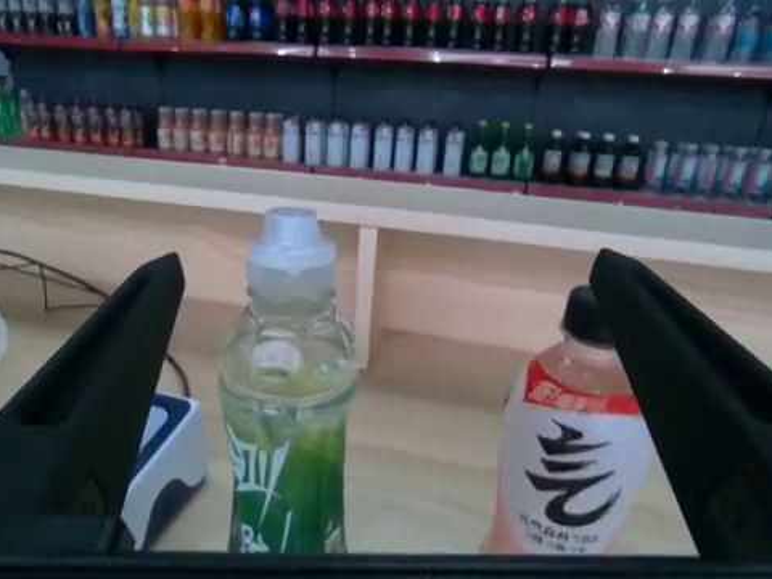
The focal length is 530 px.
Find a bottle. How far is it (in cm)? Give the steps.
Position in the image: (288, 351)
Endpoints: (219, 380), (354, 380)
Apparent size = 354 - 219 = 135 px
True size ≈ 6.7 cm
Depth = focal length * true size / apparent size = 530 * 6.7 / 135 = 26.3 cm
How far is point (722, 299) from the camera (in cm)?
54.6
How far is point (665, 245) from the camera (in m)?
0.44
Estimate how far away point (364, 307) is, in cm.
60.0
